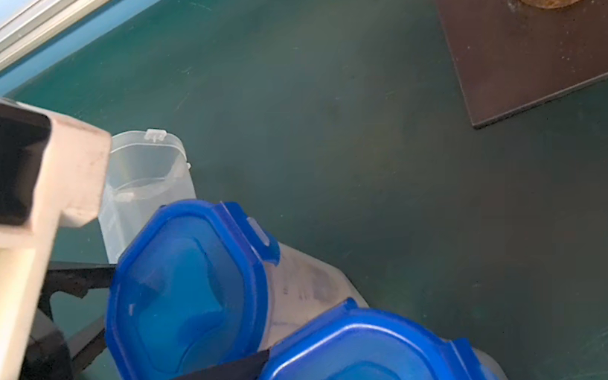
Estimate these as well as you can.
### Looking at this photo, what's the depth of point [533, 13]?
321 mm

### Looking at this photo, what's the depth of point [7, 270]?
135 mm

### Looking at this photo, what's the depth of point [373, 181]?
347 mm

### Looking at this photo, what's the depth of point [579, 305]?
269 mm

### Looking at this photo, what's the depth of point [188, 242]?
226 mm

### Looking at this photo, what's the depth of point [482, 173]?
312 mm

